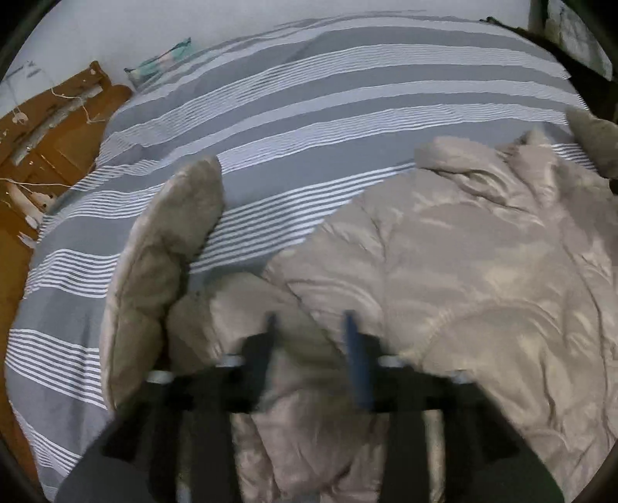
viewer distance to the spot at pixel (264, 77) = 20.7 inches
the spot at pixel (258, 142) observed depth = 15.7 inches
camera range gap the spot at pixel (475, 134) over the spot at pixel (460, 403) = 9.4 inches
est. distance the spot at pixel (254, 107) to the spot at pixel (156, 98) = 14.7 inches
dist the spot at pixel (258, 142) to the spot at pixel (460, 403) = 17.8 inches
the spot at pixel (156, 98) farther than the spot at pixel (233, 209) by = 9.0 inches
the spot at pixel (254, 107) camera depth = 20.4 inches
